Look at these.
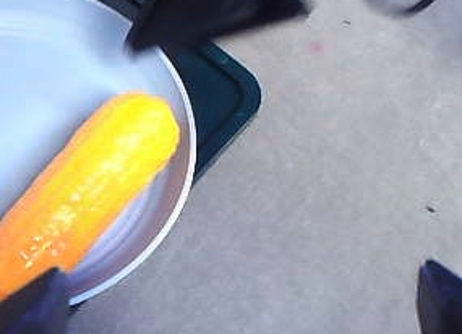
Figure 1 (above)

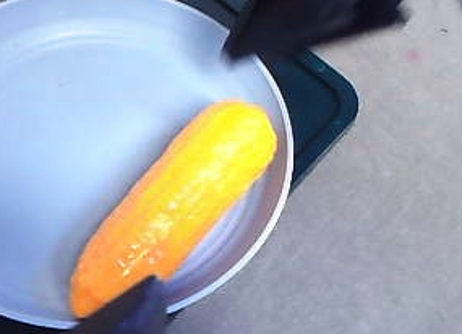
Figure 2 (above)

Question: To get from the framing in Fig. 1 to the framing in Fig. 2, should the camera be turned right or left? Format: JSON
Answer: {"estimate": "left"}

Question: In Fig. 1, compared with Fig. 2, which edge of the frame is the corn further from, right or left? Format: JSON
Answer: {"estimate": "right"}

